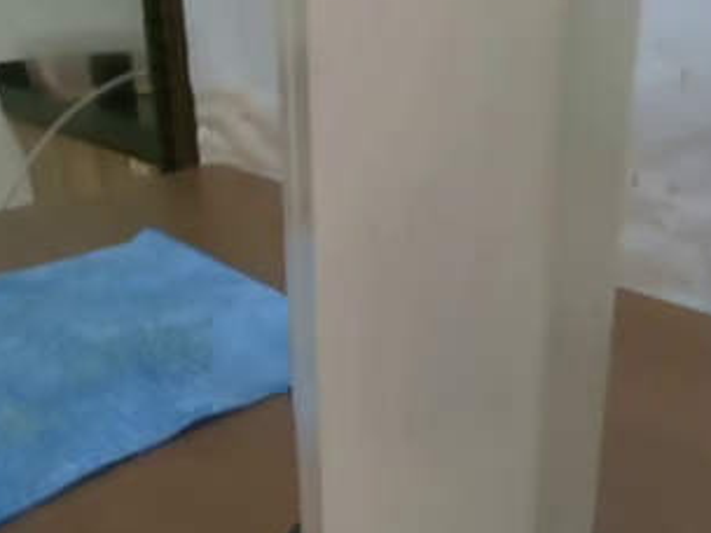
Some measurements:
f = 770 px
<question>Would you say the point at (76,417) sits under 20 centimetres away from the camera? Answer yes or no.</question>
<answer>No</answer>
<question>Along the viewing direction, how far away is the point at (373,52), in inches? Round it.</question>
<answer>Roughly 2 inches</answer>
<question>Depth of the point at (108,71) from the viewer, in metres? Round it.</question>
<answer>Roughly 1.30 metres</answer>
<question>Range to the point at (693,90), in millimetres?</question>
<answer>Roughly 470 millimetres</answer>
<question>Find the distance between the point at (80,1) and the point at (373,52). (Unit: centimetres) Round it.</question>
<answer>Roughly 159 centimetres</answer>
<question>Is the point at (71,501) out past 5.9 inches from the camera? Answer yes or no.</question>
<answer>Yes</answer>
